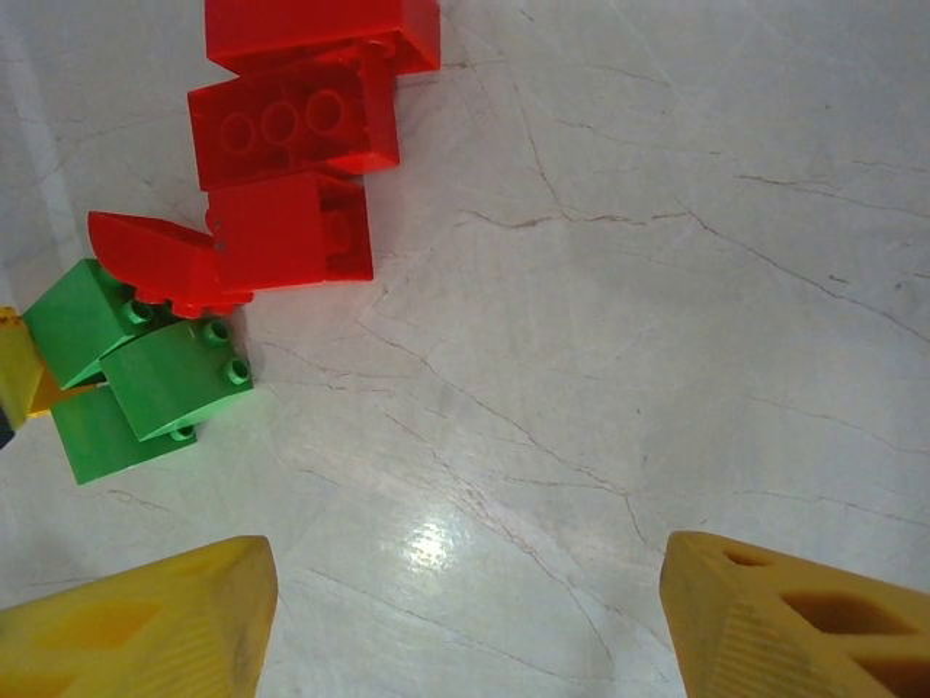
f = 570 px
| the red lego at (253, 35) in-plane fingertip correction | left by 2.4 in / up by 3.2 in |
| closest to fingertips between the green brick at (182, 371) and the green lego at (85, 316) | the green brick |
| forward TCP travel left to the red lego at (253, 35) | 4.7 in |
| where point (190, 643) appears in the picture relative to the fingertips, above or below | below |
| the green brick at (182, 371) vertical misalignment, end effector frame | down by 0.8 in |
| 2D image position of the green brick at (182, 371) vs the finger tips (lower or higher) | higher |
